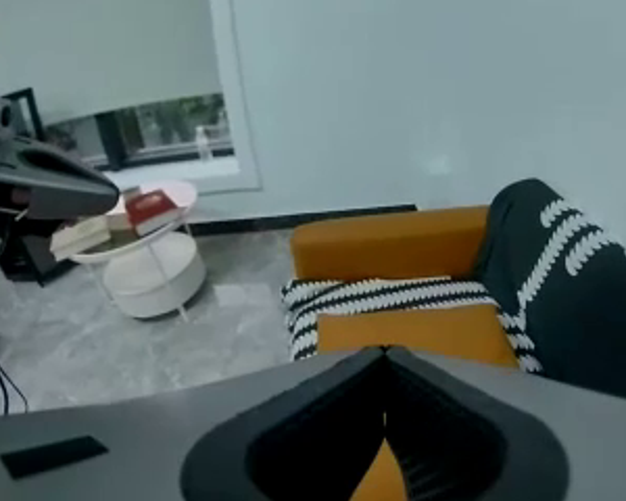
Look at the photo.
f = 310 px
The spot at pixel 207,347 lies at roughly 1.22 m from the camera.
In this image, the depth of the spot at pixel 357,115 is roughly 1.35 m.
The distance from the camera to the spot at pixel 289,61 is 1.24 m.
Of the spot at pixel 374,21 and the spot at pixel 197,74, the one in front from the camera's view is the spot at pixel 374,21.
